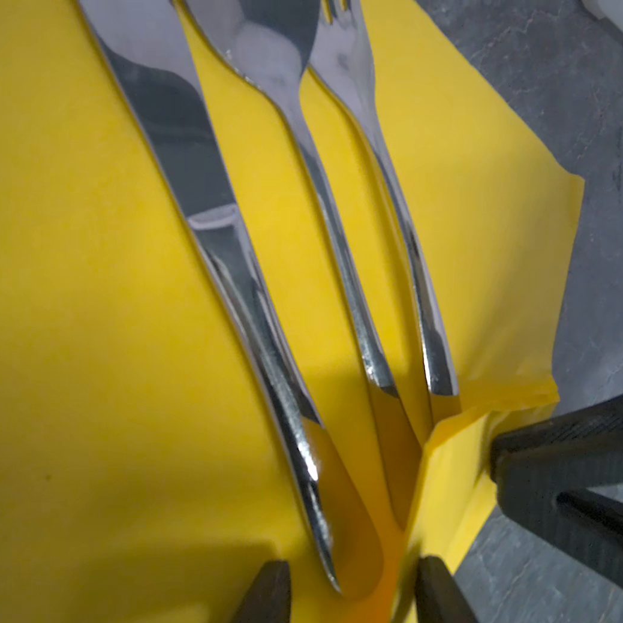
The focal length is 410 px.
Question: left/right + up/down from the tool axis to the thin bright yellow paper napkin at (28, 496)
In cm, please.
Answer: 5.3 to the left, then 3.6 up

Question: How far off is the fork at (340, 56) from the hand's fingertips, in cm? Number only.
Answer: 11.9

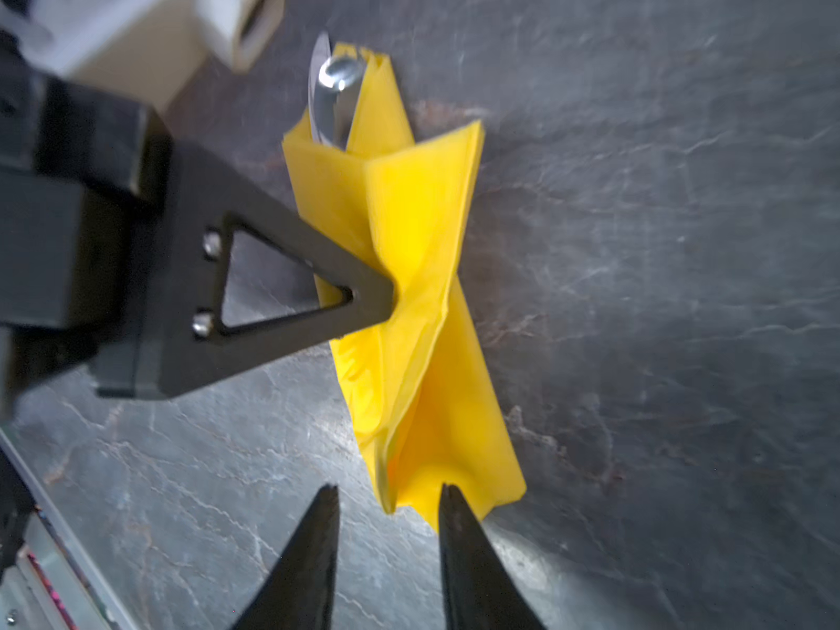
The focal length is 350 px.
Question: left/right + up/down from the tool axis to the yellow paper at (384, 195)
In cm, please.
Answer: 0.0 to the right, then 6.1 up

